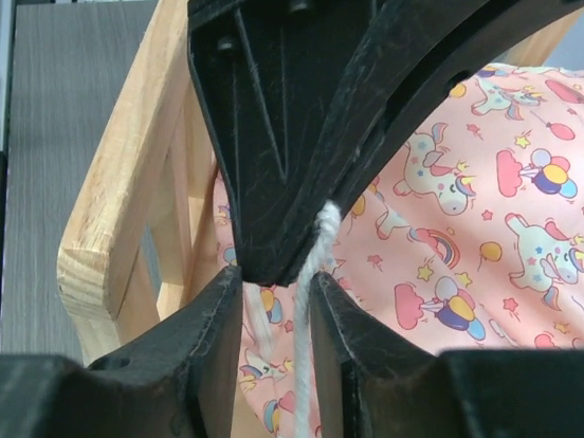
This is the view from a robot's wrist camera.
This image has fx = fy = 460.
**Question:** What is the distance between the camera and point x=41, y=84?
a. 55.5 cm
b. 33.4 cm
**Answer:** a. 55.5 cm

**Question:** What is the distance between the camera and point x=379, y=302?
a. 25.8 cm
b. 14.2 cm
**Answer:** a. 25.8 cm

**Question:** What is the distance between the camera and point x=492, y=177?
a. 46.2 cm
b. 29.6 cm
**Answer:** b. 29.6 cm

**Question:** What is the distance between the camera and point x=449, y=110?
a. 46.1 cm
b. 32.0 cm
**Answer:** b. 32.0 cm

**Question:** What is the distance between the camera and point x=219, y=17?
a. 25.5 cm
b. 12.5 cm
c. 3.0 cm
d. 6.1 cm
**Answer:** b. 12.5 cm

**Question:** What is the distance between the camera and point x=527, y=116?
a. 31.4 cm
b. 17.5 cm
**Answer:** a. 31.4 cm

